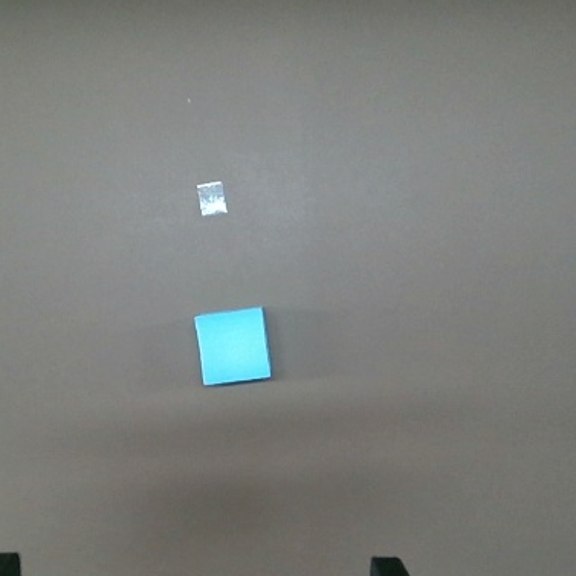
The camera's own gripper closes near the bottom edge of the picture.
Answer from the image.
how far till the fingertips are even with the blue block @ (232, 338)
384 mm
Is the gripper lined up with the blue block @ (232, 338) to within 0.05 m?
yes
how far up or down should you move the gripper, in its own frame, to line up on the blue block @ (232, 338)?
up 34 mm
